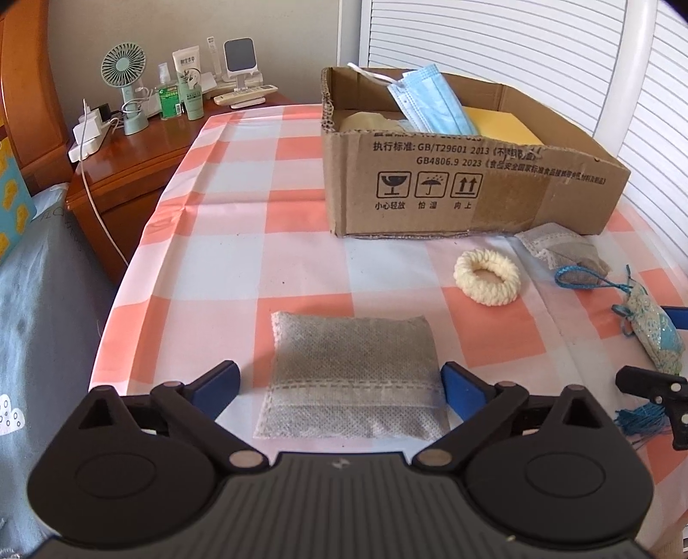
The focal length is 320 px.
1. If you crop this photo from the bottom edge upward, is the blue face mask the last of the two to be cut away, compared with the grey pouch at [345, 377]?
yes
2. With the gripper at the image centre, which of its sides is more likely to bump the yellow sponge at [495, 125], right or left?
right
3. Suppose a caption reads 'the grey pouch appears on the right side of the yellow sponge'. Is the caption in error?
yes
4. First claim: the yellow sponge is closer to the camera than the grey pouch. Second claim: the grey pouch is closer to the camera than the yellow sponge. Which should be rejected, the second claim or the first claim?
the first claim
